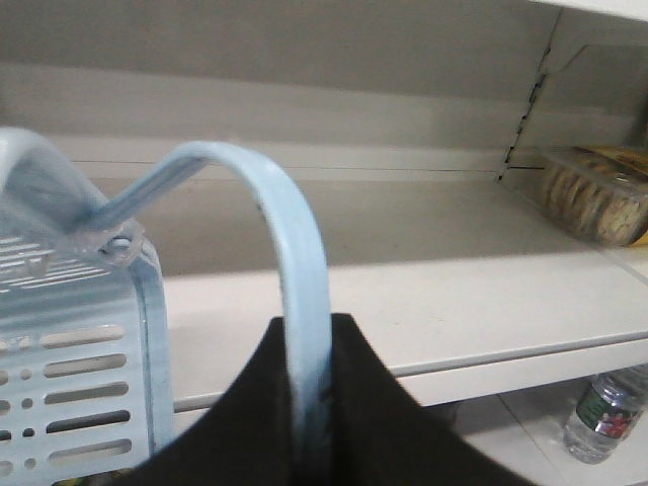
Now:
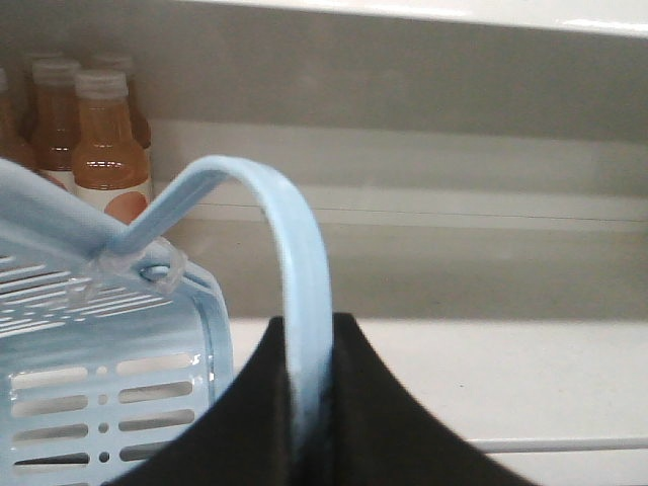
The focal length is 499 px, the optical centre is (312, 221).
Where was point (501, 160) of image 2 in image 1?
[349, 112]
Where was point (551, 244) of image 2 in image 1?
[392, 193]
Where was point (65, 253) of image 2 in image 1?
moved
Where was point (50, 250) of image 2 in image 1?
moved
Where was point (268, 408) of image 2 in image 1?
on the gripper
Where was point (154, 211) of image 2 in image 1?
moved
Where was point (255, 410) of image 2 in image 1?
on the gripper
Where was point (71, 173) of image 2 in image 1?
out of view
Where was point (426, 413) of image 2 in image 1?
on the gripper
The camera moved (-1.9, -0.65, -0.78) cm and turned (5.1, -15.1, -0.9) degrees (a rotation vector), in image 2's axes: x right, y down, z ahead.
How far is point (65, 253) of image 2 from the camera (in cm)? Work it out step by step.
Match in image 1: it moved, so can't triangulate
Depth by eye ≈ 14.7 cm
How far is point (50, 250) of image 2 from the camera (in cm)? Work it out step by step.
Match in image 1: it moved, so can't triangulate
Depth by eye ≈ 14.1 cm
